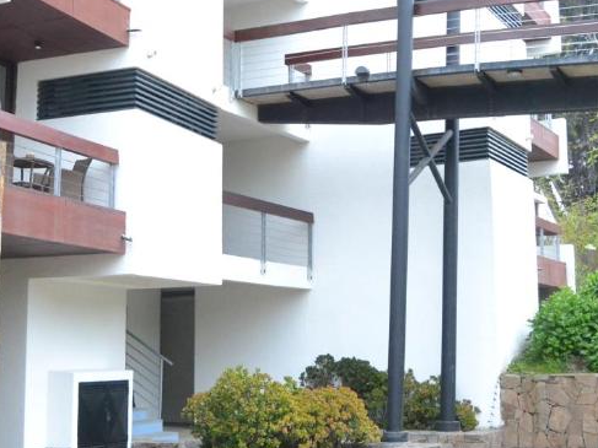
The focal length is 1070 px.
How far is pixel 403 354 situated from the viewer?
13834 mm

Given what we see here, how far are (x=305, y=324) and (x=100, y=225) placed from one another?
658cm

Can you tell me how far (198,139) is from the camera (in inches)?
591

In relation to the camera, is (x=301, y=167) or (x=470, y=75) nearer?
(x=470, y=75)

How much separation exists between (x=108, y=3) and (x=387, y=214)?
6.66m

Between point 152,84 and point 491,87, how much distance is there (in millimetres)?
4859

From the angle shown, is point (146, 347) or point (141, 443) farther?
point (146, 347)

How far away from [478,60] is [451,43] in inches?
28.5

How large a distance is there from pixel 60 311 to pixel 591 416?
7803 millimetres

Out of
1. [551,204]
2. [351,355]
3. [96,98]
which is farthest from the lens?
[551,204]

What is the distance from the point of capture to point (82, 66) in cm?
1406

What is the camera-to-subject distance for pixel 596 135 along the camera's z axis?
35.4 meters

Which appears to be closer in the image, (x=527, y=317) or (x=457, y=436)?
(x=457, y=436)

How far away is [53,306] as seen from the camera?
14091 millimetres

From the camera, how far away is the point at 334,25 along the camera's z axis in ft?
53.0

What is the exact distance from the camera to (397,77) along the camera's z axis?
1425cm

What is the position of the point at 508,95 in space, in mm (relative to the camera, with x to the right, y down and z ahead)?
(3017, -1853, 15310)

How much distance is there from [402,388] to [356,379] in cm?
242

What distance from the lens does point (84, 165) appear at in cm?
1313

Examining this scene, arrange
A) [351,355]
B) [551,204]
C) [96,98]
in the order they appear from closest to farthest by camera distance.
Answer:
1. [96,98]
2. [351,355]
3. [551,204]

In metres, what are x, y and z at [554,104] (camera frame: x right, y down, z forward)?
(3.59, -1.67, 14.97)

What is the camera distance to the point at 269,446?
12406mm

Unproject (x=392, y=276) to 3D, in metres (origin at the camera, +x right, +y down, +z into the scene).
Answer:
(1.22, 0.69, 14.01)
